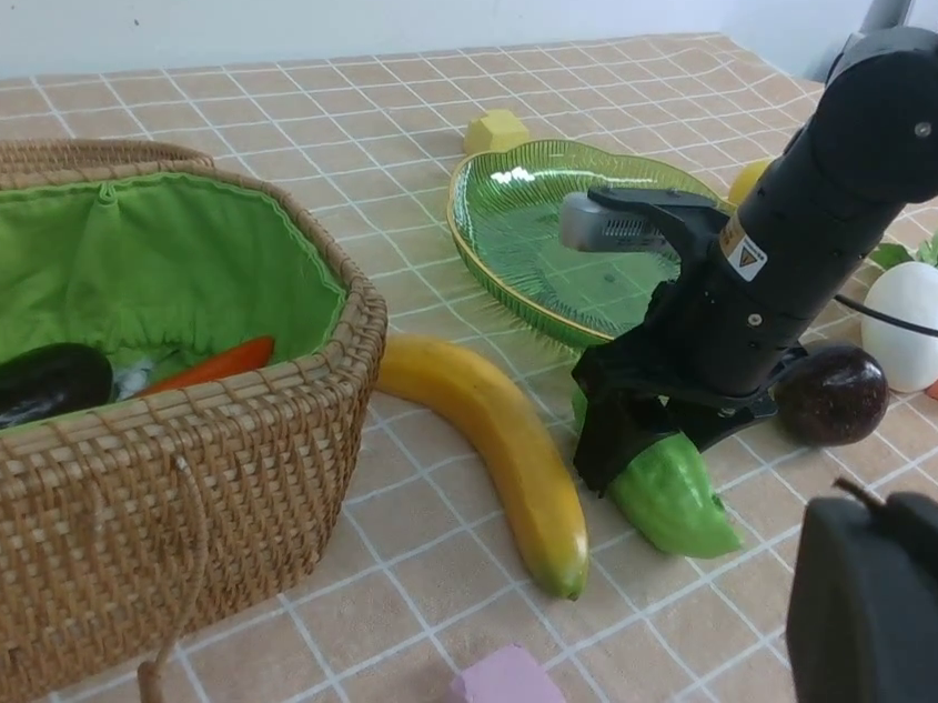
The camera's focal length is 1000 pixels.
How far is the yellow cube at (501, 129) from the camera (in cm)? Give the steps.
Real size: about 4.8 cm
Edge pixels: (467, 134), (525, 127)
Size in pixels = sqrt((525 - 467)^2 + (134 - 127)^2) = 58 px
Depth = focal length * real size / size in pixels = 1000 * 4.8 / 58 = 82.8 cm
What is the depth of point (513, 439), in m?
0.51
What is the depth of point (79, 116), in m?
0.74
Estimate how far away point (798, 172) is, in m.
0.40
